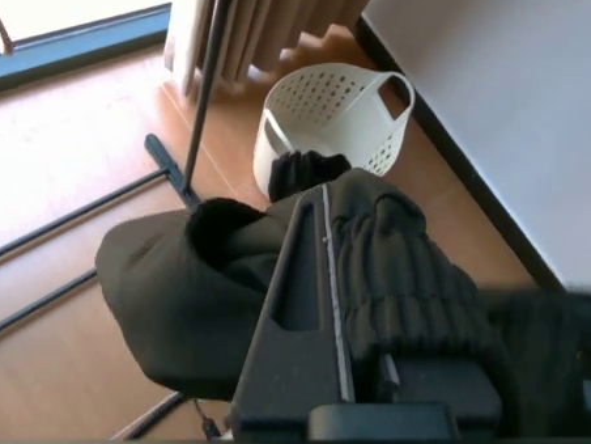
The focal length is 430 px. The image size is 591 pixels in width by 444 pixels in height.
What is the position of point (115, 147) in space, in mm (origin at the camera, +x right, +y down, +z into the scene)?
(-529, -220, 1275)

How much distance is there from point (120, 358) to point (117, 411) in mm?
128

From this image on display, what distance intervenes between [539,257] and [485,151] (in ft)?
1.446

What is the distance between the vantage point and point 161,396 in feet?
3.657

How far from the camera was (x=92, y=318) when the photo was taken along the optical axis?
1120mm

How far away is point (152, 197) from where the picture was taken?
1274 millimetres

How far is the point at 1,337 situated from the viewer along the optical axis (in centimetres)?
104.0

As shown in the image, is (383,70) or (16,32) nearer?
(16,32)

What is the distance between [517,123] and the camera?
55.41 inches

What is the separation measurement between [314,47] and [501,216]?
98.5cm

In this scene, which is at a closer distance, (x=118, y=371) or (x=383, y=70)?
(x=118, y=371)

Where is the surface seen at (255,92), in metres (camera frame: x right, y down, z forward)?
(-0.139, -0.459, 1.519)

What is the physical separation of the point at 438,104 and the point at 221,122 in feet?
2.699

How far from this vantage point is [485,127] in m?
1.506

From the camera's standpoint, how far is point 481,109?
4.872 ft

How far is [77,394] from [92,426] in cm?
8.3

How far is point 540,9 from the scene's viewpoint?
3.953ft

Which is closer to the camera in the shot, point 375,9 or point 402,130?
point 402,130

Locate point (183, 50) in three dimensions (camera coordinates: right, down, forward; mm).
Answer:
(-319, -492, 1233)

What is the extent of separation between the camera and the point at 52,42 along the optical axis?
4.062 feet

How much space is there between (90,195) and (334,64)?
787 mm
